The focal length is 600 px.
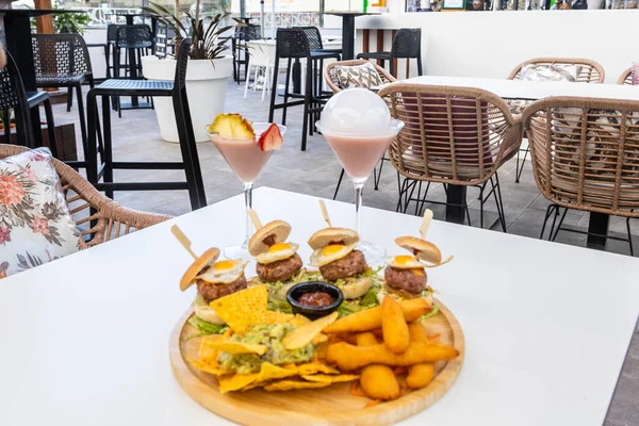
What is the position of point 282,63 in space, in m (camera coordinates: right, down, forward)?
(-0.65, -2.63, 10.56)

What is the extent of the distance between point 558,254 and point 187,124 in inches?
69.1

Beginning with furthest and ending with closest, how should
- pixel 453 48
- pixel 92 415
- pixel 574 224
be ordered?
1. pixel 453 48
2. pixel 574 224
3. pixel 92 415

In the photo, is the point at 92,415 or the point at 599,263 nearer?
the point at 92,415

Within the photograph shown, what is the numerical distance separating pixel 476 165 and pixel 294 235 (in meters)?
1.64

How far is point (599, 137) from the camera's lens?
2193 millimetres

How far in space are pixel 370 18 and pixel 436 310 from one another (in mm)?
5771

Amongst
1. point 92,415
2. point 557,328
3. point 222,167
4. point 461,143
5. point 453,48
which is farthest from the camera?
point 453,48

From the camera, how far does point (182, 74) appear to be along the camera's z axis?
8.16ft

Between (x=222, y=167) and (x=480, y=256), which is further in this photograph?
(x=222, y=167)

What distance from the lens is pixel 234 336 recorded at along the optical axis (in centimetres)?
67

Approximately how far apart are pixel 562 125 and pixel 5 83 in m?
2.15

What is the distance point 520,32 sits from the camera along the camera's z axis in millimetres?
5379

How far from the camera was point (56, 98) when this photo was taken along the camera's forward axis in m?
7.96

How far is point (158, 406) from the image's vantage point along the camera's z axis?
65 cm

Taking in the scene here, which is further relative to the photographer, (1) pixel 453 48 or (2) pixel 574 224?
(1) pixel 453 48

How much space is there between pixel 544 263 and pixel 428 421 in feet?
1.73

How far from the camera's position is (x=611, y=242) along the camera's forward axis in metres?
3.05

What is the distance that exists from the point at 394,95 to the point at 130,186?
1.18m

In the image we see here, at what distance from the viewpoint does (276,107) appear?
5.19 m

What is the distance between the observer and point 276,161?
4805 mm

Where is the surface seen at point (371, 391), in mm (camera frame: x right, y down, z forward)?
(54, 188, 633)

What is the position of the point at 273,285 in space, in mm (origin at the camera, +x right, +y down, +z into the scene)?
(-67, 105, 864)
